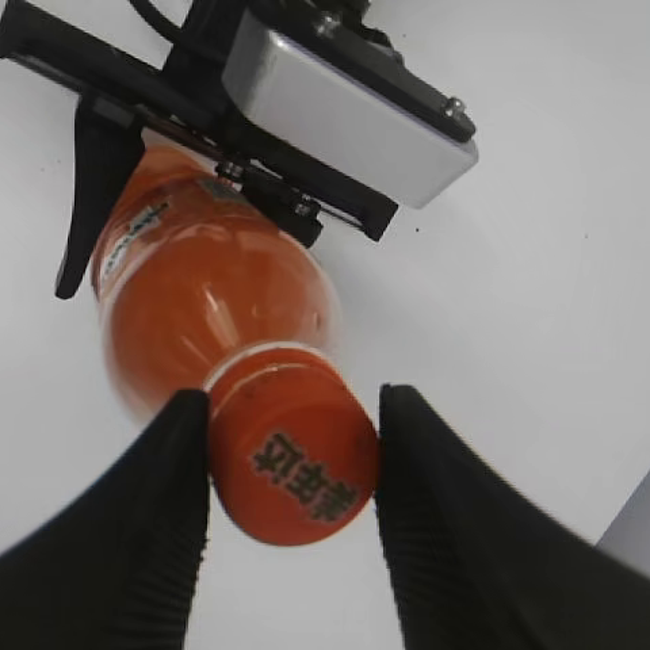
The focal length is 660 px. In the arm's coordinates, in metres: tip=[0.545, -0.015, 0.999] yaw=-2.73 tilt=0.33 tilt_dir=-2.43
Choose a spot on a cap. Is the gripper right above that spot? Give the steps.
Cap: pixel (297, 459)
Going straight down, the gripper lands at: (296, 439)
Offset right in the image ≈ -0.003 m
Offset up in the image ≈ 0.003 m
Image right, in the arm's axes = (cos(yaw), sin(yaw)) = (cos(-2.73), sin(-2.73)) = (-0.916, -0.400)
Image up, in the arm's axes = (-sin(yaw), cos(yaw)) = (0.400, -0.916)
Move = offset right * image right + offset up * image up = -0.003 * (-0.916, -0.400) + 0.003 * (0.400, -0.916) = (0.004, -0.002) m
New position = tip + move = (0.545, -0.015) + (0.004, -0.002) = (0.549, -0.017) m
Length of the move = sqrt(0.004^2 + (-0.002)^2) = 0.004 m
Lined up (within 0.02 m)? 0.004 < 0.02, so yes
